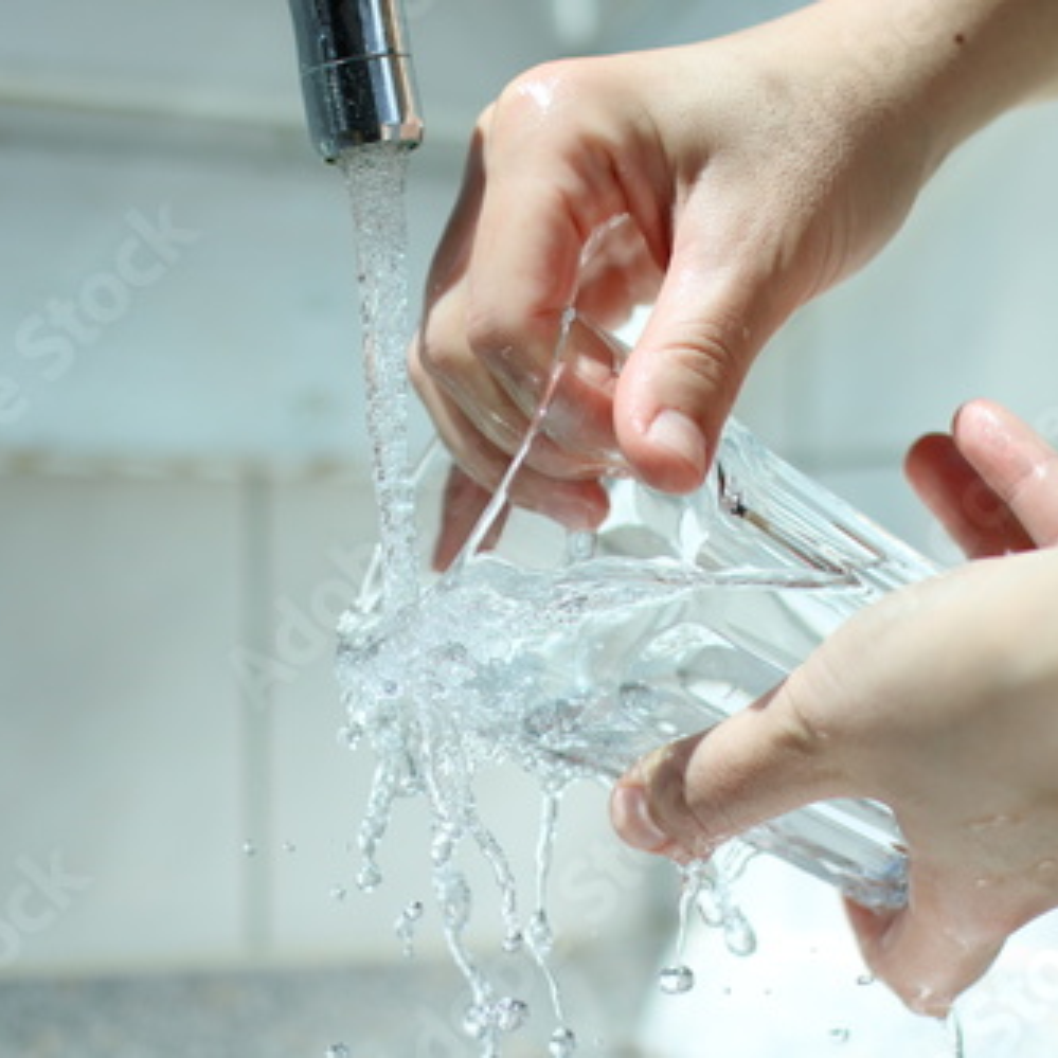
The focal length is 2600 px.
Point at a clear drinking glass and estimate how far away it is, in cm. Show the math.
Pixel: (662, 627)
Endpoints: (420, 532), (897, 830)
Size in the image = √((897 - 420)² + (830 - 532)²) = 562 px
Real size ≈ 12.5 cm
Distance from the camera = focal length · real size / size in the image = 2600 · 12.5 / 562 = 57.8 cm
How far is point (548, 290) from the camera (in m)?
0.58
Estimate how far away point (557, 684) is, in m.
0.57
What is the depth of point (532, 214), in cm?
58.4
